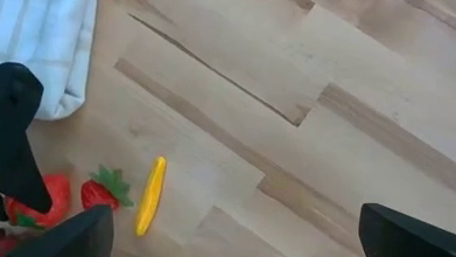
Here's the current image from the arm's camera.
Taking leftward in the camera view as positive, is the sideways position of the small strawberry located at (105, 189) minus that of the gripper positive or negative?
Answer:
positive
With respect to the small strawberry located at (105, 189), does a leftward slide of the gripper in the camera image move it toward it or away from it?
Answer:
toward it
